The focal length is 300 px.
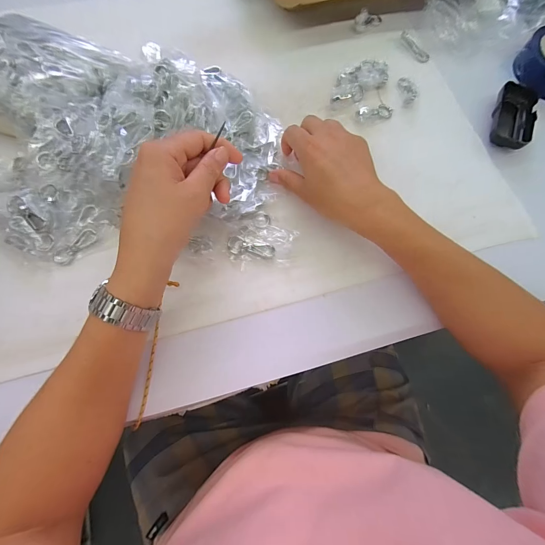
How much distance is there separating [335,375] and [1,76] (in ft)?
2.013

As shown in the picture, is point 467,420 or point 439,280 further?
point 467,420

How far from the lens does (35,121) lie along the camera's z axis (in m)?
0.371

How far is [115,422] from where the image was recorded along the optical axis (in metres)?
0.284

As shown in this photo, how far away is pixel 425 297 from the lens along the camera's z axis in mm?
345

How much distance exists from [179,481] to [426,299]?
0.411 metres

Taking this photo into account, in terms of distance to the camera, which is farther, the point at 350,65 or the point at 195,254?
the point at 350,65

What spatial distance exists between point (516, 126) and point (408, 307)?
0.337 m

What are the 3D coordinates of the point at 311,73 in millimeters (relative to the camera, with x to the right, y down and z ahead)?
(61, -312, 475)

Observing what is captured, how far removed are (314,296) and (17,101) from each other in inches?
16.90

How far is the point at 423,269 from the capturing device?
32.7cm

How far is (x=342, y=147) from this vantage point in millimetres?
333

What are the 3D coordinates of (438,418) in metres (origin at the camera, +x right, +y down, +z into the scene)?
(0.586, 0.514, 1.068)

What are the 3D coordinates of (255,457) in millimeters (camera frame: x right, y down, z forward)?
(-19, 211, 345)

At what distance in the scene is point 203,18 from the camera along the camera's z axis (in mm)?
506

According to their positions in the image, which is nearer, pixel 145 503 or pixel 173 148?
pixel 173 148

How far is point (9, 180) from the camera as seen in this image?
38.7 cm

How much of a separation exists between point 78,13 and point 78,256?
0.421 metres

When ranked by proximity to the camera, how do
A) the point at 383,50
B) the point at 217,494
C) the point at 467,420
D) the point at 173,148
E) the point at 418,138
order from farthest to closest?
the point at 467,420 > the point at 383,50 > the point at 418,138 > the point at 217,494 > the point at 173,148

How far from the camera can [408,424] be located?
1.576ft

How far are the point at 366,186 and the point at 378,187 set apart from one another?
16 millimetres

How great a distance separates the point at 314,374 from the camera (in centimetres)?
53.7

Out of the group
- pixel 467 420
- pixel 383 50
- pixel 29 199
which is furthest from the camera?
pixel 467 420
